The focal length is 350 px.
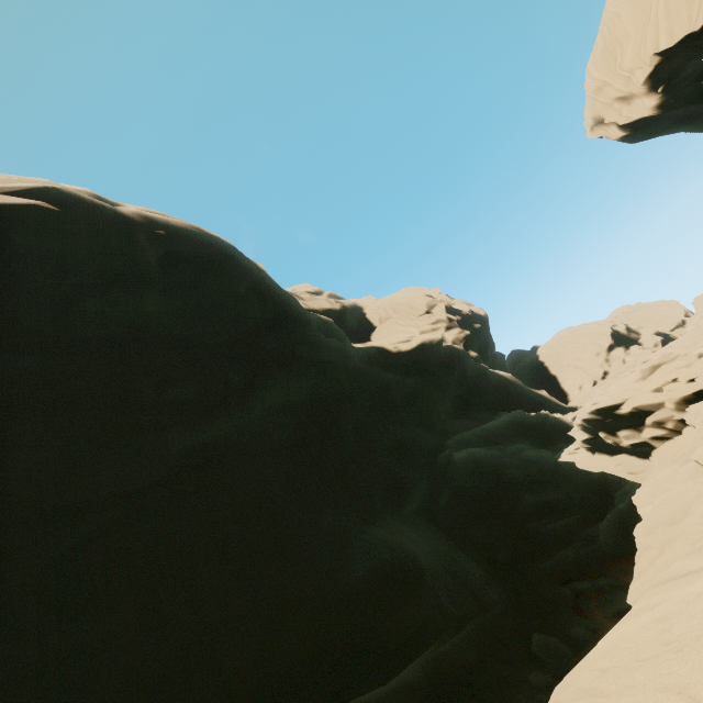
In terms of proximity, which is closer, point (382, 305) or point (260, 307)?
point (260, 307)

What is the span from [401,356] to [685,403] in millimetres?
26845

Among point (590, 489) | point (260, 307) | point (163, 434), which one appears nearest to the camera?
point (163, 434)

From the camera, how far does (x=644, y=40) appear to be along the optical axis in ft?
63.8

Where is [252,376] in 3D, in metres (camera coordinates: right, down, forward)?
(-5.91, 1.47, 20.89)

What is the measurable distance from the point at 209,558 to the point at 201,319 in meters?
14.1

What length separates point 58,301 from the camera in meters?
17.3

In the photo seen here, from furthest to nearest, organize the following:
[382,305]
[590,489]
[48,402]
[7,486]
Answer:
1. [382,305]
2. [590,489]
3. [48,402]
4. [7,486]

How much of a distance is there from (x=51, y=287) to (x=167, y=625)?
16.0m

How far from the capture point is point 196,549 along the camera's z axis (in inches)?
567

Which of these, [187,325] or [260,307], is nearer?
[187,325]

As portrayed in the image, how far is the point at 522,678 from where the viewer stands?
16.0m

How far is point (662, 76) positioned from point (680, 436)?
2112 cm

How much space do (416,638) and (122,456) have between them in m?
14.2

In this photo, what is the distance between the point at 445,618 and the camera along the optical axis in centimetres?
1498

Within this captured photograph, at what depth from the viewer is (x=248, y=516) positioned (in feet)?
54.6

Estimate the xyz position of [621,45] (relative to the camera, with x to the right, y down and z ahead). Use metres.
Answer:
(16.67, -18.92, 21.73)

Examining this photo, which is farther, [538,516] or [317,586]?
[538,516]

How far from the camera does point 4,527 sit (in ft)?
38.1

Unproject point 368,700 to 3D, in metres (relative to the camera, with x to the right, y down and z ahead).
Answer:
(0.71, 14.60, 14.72)

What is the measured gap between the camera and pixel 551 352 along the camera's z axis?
55.8 m

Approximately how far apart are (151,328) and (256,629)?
16.4 m

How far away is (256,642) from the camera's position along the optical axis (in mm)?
12273
